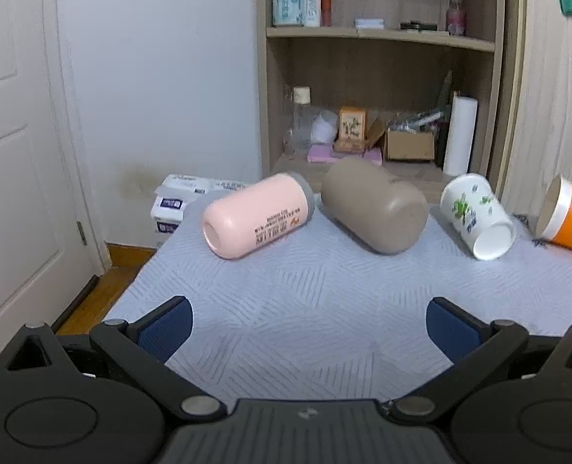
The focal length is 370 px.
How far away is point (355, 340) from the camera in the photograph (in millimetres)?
263

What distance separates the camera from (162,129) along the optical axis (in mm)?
1171

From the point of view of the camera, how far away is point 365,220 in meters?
0.343

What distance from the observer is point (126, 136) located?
1.208m

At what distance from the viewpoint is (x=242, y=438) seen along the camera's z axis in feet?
0.174

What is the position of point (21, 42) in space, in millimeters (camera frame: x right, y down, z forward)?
(-885, -602, 841)

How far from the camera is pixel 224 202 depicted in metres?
0.342

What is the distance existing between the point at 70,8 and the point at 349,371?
56.04 inches

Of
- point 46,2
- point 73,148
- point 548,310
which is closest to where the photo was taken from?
point 548,310

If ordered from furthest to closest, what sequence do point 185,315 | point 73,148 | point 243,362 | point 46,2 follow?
point 73,148 > point 46,2 > point 243,362 > point 185,315

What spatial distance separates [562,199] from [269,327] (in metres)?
0.337

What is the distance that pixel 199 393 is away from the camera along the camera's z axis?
6.6 cm

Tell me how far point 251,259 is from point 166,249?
3.77 inches

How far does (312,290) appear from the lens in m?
0.316

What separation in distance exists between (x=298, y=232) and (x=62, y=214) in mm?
1186

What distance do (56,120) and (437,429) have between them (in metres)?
1.425

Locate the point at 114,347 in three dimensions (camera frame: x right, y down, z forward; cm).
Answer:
(-4.3, 2.9, 8.1)

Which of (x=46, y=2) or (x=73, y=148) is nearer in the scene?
(x=46, y=2)

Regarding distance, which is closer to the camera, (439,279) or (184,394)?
(184,394)

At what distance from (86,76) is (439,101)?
1.188 metres

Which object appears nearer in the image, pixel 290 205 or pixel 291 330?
pixel 291 330

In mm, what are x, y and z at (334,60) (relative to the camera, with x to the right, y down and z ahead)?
(122, -448, 878)

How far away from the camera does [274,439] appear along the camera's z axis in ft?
0.173
